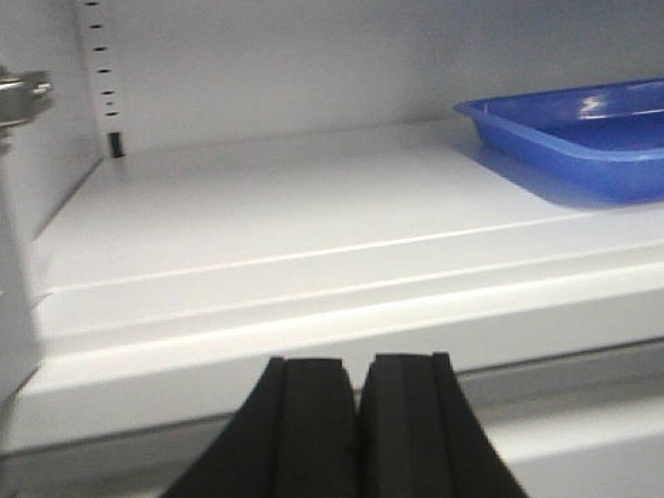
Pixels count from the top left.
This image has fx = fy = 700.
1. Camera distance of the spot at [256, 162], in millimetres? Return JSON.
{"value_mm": 586}
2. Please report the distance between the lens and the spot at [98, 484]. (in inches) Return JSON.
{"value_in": 11.1}
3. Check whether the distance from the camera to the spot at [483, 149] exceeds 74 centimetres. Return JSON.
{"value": false}
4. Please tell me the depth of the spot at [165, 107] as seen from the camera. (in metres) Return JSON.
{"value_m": 0.665}
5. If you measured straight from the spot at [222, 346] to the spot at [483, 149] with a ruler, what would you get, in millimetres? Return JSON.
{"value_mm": 336}
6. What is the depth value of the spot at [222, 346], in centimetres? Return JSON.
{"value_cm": 28.0}
